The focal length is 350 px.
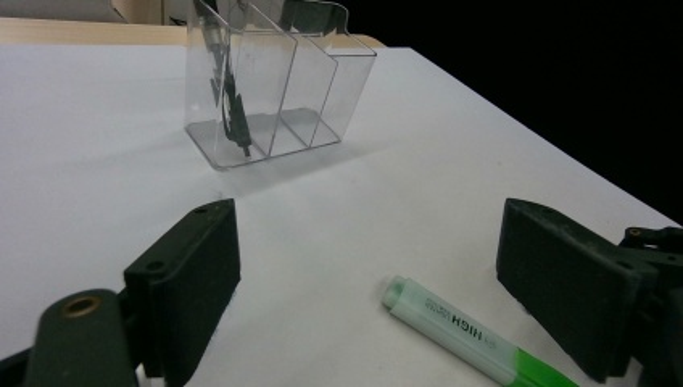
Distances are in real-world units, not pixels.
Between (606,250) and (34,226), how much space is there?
23.7cm

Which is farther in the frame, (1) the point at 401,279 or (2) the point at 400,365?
(1) the point at 401,279

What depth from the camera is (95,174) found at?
213 millimetres

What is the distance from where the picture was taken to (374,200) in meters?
0.281

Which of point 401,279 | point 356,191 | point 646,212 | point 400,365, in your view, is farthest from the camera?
point 646,212

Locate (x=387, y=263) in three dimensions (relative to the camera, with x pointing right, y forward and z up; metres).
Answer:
(0.031, 0.237, -0.047)

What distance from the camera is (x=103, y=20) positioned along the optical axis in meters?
1.688

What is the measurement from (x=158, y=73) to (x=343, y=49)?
0.169 m

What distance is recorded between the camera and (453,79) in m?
0.573

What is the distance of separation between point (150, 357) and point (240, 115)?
18.1cm

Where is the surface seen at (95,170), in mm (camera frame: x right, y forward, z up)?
(-152, 215, 15)

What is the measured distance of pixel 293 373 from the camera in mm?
167

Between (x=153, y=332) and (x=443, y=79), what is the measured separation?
0.570 metres

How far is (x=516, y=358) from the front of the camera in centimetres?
19.7

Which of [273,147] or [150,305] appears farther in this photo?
[273,147]

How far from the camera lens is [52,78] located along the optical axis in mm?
264

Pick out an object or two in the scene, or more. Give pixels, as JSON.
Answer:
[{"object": "clear organiser", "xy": [274, 89]}]

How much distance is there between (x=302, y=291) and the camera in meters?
0.201
